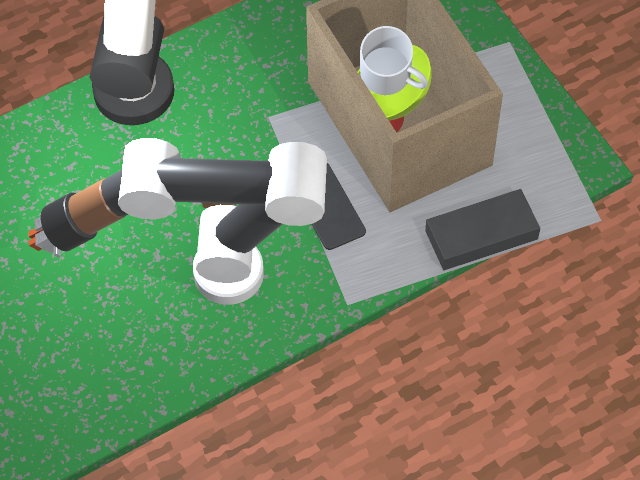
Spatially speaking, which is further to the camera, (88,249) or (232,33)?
(232,33)

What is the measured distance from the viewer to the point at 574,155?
3050mm

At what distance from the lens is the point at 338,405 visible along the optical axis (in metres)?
3.581

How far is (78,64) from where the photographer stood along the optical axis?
13.096 feet

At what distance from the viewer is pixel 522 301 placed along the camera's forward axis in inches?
145.35

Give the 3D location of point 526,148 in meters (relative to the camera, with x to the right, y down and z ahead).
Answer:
(0.355, -0.157, 3.057)

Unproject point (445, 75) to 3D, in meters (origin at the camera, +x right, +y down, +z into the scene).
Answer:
(0.213, -0.280, 3.027)

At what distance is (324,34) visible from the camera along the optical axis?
2.908 meters

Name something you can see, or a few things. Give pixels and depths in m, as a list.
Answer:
- box (482, 229): 2.934 m

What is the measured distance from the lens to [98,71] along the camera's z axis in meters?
2.970

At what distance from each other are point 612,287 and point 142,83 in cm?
121.4

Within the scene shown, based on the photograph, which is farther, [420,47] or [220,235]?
[420,47]

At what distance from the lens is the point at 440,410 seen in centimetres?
357.4

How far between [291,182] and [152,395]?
0.453m

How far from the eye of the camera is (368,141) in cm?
293.3

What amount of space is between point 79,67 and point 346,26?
113.2cm

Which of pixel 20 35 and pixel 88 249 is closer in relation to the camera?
pixel 88 249

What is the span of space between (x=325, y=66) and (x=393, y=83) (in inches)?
5.66
